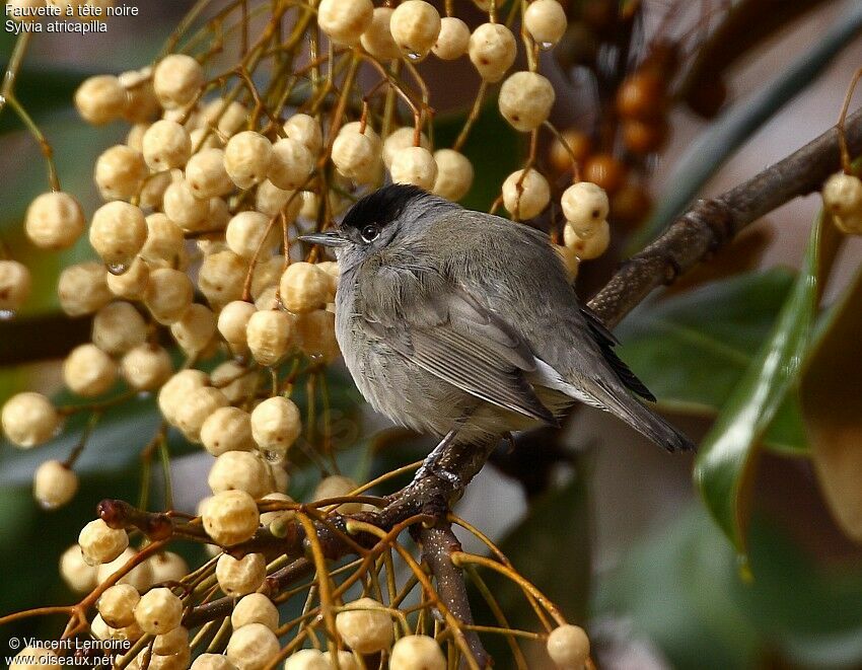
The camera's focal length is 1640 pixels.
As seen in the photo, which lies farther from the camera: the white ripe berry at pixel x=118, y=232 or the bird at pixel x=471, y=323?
the bird

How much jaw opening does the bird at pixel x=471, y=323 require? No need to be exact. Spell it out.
seven centimetres

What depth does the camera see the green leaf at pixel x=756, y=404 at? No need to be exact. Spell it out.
forty-three centimetres

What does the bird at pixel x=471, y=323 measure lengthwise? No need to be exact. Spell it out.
thirteen centimetres

